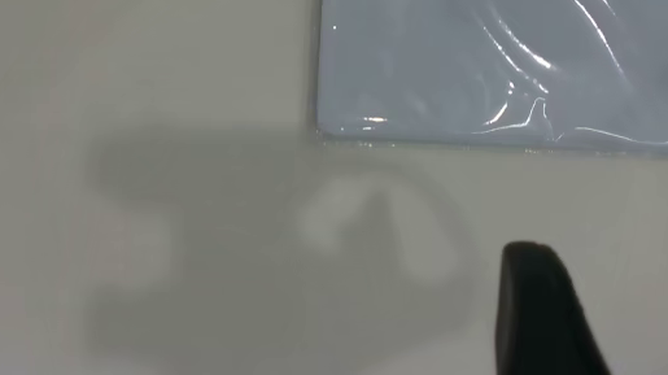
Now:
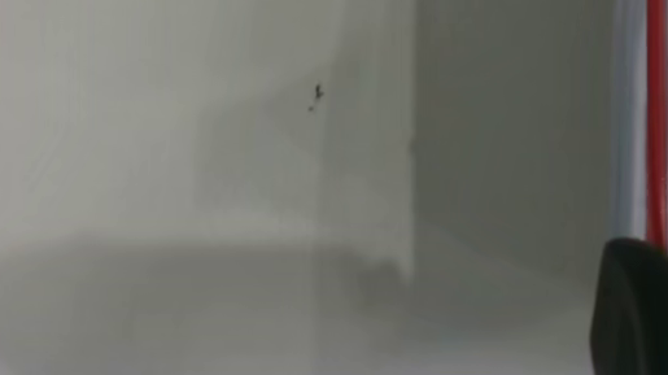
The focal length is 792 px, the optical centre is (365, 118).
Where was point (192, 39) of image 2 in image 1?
out of view
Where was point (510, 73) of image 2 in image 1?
[581, 41]
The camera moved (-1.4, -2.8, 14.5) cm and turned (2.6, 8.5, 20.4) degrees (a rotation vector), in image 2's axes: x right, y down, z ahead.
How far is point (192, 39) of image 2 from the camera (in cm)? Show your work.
In image 1: out of view, so can't triangulate
Depth by eye ~ 21.7 cm
